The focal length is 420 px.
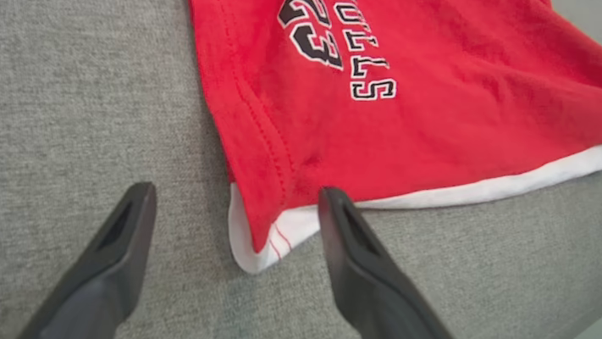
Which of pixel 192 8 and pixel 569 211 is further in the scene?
pixel 569 211

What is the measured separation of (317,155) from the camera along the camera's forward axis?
14.3cm

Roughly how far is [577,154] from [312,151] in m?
0.17

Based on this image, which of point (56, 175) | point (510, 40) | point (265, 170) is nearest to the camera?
point (56, 175)

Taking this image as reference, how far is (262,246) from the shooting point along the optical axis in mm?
117

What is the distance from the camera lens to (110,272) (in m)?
0.07

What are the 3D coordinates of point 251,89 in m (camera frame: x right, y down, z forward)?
(-0.016, -0.026, 0.136)

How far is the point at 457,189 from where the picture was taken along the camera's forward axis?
185mm

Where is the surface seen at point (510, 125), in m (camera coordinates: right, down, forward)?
(0.099, -0.021, 0.217)

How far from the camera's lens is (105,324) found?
2.81 inches

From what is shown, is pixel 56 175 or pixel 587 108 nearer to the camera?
pixel 56 175

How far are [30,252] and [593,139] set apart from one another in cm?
27.3

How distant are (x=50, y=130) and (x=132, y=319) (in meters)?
0.06

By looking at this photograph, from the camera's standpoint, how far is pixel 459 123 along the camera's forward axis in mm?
195

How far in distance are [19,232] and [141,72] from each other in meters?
0.06

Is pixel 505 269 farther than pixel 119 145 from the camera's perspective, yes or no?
Yes

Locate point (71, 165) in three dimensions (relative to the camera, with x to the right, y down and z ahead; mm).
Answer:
(-60, -1, 100)

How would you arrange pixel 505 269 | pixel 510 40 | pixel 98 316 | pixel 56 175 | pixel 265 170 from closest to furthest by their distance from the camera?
1. pixel 98 316
2. pixel 56 175
3. pixel 265 170
4. pixel 505 269
5. pixel 510 40

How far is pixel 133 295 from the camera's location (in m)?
0.08

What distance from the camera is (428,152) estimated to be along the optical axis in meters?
0.18

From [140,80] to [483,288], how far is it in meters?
0.16

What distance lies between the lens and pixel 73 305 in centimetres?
6.5

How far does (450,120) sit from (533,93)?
0.06 metres
